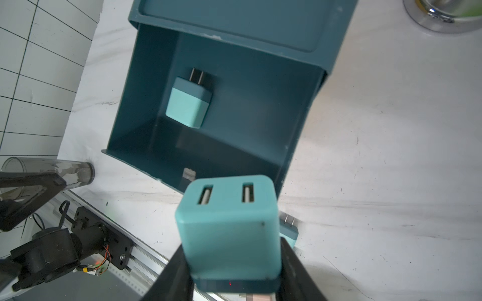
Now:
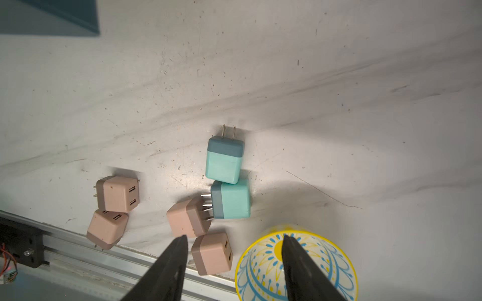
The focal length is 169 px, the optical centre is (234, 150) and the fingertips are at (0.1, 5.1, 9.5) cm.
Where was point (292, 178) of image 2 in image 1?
[327, 263]
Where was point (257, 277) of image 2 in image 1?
out of view
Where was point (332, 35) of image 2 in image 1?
[365, 181]
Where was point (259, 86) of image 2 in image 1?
[313, 195]
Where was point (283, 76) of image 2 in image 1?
[330, 195]
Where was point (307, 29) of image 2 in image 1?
[349, 173]
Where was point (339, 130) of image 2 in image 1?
[364, 240]
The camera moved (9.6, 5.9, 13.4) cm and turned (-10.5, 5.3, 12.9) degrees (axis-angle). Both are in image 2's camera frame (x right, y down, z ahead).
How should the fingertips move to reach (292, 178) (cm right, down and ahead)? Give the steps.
Same point in image 1: (327, 263)
Lens distortion: small
With the camera's turn undone = (327, 263) rotated by (10.5, -5.3, -12.9) degrees = (317, 201)
Parallax in x = 317 - 292 = 25 px
Pixels from centre = 317 - 234 = 83 px
Depth = (focal length * move right - pixels from centre * move ahead) / parallax = (169 * 9.6 - 83 * 13.4) / 25 = (1622.4 - 1112.2) / 25 = 510.2 / 25 = 20.4 cm
Right of the camera: about 7.0 cm
Down from the camera: about 3.2 cm
From the fingertips = (right, down, depth) - fingertips = (7.0, 3.2, 20.4) - (0.1, 5.1, 9.5) = (6.9, -1.9, 10.9) cm
Between the fingers? no
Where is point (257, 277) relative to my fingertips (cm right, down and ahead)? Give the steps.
Same point in image 1: out of view, so can't triangulate
Estimated depth: about 20.6 cm
Right of the camera: about 2.8 cm
Down from the camera: about 14.5 cm
From the fingertips = (right, down, depth) - fingertips = (2.8, 14.5, 20.6) - (0.1, 5.1, 9.5) = (2.7, 9.4, 11.1) cm
Between the fingers? no
